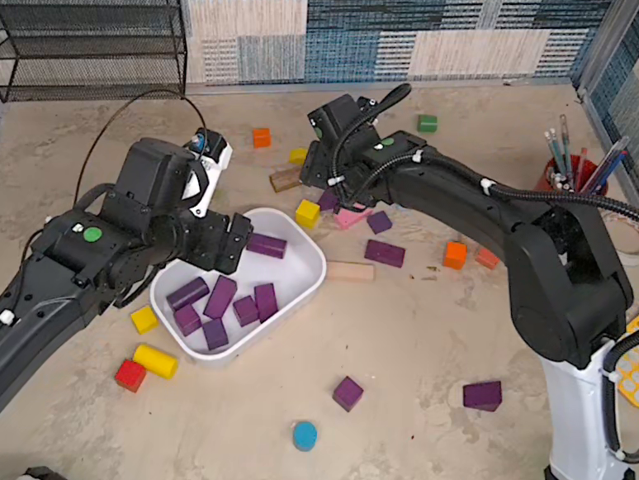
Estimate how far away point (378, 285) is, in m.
0.957
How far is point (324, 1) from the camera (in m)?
1.130
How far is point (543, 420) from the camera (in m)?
0.841
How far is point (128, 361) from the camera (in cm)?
88.0
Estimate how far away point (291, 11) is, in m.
1.145
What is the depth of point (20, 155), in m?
1.134
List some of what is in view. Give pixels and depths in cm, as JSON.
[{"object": "purple cube", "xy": [347, 393], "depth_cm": 84.5}, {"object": "small yellow cube block", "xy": [144, 322], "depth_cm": 91.3}, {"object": "yellow cylinder block", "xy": [165, 365], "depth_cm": 87.2}, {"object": "blue round disc block", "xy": [305, 434], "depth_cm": 80.5}, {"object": "red cube block", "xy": [130, 374], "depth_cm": 87.1}]
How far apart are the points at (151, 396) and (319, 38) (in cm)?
69.1
